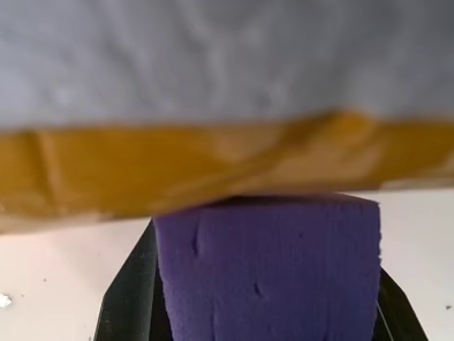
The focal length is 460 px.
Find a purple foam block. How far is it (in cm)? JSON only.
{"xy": [270, 279], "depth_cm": 5.9}
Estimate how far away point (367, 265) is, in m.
0.06
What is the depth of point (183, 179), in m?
0.06
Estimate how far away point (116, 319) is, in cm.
6.6
